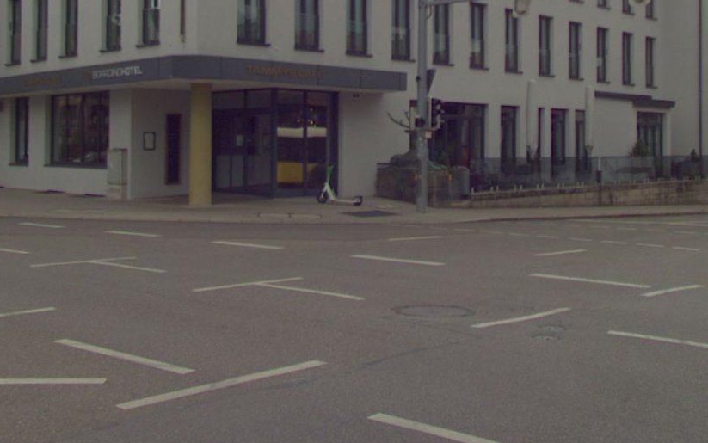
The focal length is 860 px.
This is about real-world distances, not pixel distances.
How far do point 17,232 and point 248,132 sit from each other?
40.7 feet

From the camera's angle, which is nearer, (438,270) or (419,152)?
(438,270)

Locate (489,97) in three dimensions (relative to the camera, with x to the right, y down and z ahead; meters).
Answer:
(4.96, -4.40, 31.27)

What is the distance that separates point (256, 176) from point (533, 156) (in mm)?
10290

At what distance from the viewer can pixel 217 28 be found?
73.2 feet

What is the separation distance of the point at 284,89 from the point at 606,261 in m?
11.2

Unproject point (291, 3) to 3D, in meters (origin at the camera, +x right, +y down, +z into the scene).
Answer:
(-1.80, -6.07, 24.12)

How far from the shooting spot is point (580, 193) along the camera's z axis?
31902 mm

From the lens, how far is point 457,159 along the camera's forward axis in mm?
30406

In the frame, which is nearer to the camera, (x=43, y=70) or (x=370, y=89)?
(x=370, y=89)

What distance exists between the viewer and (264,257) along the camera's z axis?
13420 mm

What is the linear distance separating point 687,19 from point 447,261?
32436mm

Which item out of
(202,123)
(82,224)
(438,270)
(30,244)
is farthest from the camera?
(202,123)

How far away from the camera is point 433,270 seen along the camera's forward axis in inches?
474

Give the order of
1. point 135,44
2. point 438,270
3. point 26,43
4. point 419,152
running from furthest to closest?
point 26,43 → point 419,152 → point 135,44 → point 438,270

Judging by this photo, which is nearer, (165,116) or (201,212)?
(201,212)

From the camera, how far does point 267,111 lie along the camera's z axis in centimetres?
2824

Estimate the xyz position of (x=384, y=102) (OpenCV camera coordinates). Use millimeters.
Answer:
(974, -3675, 27228)

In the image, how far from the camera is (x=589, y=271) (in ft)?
41.3

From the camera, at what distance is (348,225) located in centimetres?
2143

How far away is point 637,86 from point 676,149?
4.01 meters

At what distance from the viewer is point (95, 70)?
25587 millimetres

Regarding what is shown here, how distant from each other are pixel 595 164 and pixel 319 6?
16877 mm
